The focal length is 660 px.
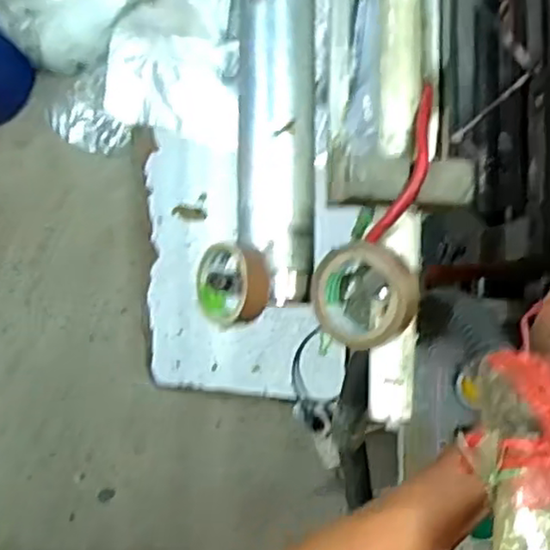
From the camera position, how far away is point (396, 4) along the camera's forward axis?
0.978 ft

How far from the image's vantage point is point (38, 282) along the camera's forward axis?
1.510 m

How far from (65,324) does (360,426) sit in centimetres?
113.1

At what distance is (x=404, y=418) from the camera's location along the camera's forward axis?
291 millimetres

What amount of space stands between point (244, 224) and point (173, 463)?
1274mm

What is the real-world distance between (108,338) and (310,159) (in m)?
1.227

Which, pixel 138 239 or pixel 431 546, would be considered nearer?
pixel 431 546

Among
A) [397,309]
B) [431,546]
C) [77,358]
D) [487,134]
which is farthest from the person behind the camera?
[77,358]

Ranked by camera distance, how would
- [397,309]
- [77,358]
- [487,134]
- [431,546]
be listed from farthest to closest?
[77,358], [487,134], [431,546], [397,309]

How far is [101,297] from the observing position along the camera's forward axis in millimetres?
1480

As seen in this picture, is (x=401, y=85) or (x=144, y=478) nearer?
(x=401, y=85)

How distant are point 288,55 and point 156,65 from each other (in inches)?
46.97

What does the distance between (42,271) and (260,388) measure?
0.543 m

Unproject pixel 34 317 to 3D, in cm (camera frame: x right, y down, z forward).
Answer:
(-50.3, 9.2, 149.7)

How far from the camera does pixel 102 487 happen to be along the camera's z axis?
4.866ft

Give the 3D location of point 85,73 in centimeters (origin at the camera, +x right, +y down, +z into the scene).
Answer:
(-39.1, -42.5, 148.1)

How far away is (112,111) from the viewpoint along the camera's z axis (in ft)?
4.793

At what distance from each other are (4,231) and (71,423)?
1.453 feet

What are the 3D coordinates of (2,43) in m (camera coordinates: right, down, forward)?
(-0.535, -0.462, 1.426)

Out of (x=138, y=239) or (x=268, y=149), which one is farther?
(x=138, y=239)

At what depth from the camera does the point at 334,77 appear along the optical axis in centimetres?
32.5

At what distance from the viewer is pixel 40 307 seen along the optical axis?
1.491m

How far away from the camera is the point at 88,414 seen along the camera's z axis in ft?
4.888
